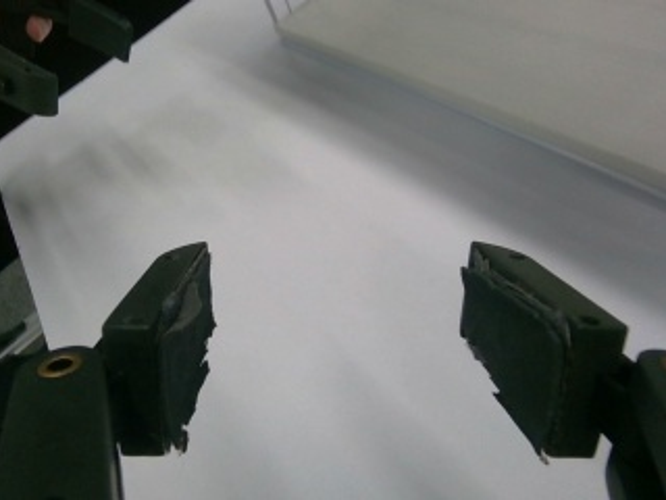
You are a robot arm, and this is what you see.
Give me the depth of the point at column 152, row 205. Maybe 32.0 centimetres.
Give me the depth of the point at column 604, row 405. Maybe 7.2 centimetres.
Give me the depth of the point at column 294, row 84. Maybe 34.7 centimetres.
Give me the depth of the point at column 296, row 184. Maybe 28.6 centimetres.
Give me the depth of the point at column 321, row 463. Maybe 19.0 centimetres.
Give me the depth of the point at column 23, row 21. Maybe 24.8 centimetres.
